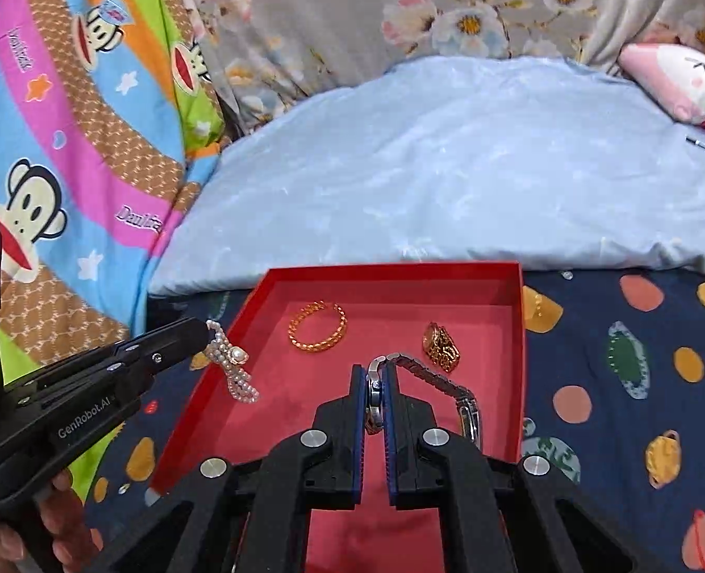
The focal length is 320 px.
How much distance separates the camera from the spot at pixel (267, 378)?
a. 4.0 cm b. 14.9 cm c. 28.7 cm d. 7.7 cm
c
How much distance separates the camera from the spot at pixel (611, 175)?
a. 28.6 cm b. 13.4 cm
a
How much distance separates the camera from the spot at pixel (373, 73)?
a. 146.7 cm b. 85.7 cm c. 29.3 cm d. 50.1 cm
b
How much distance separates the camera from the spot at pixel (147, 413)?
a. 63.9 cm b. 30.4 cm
b
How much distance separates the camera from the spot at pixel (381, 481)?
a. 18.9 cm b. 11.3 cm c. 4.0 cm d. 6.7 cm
a
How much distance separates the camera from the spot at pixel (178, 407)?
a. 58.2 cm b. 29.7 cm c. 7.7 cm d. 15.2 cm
b
